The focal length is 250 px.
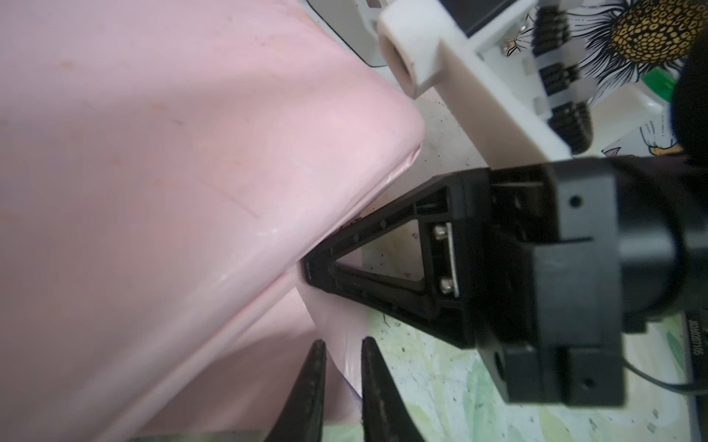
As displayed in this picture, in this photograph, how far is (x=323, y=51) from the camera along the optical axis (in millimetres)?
96

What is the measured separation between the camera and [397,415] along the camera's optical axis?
0.199 ft

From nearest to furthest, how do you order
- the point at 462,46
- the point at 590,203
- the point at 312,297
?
the point at 590,203
the point at 462,46
the point at 312,297

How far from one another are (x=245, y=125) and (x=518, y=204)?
0.086 metres

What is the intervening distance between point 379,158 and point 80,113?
0.073m

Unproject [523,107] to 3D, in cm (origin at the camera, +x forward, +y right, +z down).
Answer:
(8.7, 6.2, -3.4)

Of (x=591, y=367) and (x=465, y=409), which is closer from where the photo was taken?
(x=591, y=367)

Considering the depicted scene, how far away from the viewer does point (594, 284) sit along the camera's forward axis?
0.208 feet

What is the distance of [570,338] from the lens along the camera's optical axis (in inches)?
2.60

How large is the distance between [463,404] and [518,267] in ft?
0.333

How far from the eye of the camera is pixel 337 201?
67 millimetres

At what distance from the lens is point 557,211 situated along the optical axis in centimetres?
6.4

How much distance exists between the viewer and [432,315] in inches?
4.04

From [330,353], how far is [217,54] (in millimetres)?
119

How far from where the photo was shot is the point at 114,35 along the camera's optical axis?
64 mm

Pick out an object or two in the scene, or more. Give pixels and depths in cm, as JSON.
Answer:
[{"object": "paper", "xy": [192, 192], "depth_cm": 5.3}]

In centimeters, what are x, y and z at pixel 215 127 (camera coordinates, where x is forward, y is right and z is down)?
(6.2, -3.2, -2.0)

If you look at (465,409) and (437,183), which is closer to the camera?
(437,183)
